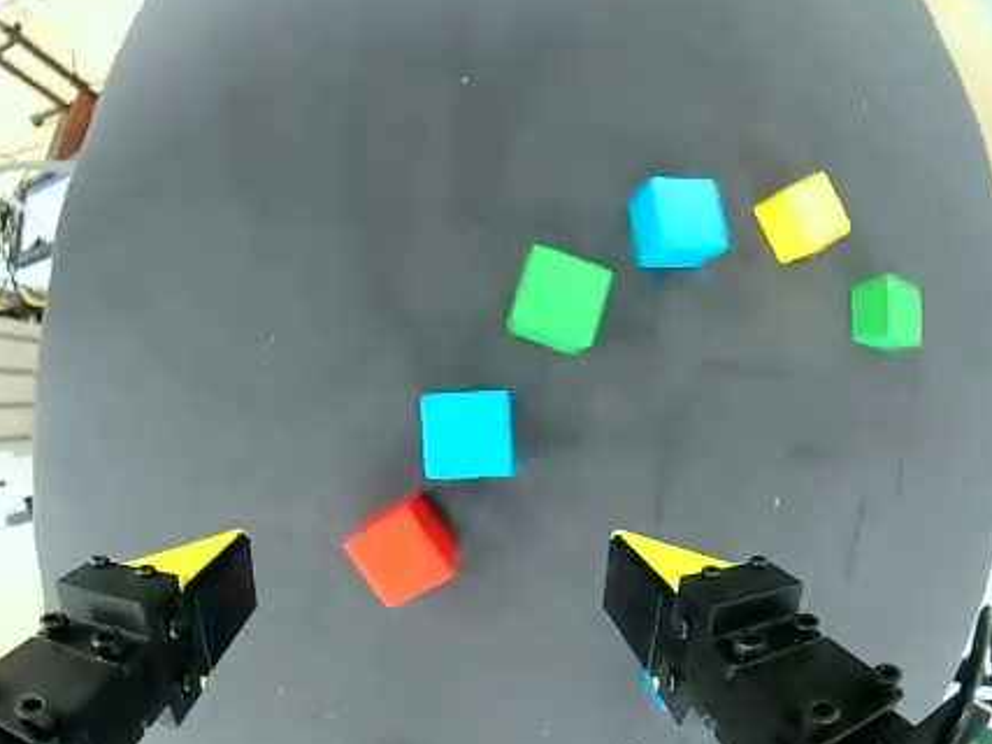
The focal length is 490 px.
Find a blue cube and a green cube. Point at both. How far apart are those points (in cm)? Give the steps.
Blue cube: at (470, 433), depth ≈ 16.5 cm
Green cube: at (558, 298), depth ≈ 16.5 cm
Difference across the image ≈ 5.5 cm
Depth difference = 16.5 - 16.5 = 0.0 cm
Straight-line distance = √(difference across the image² + depth difference²) = √(5.5² + 0.0²) = 5.5 cm
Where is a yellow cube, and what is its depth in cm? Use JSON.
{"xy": [802, 217], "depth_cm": 16.3}
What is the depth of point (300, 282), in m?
0.202
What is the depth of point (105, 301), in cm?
20.9
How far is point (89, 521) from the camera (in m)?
0.205
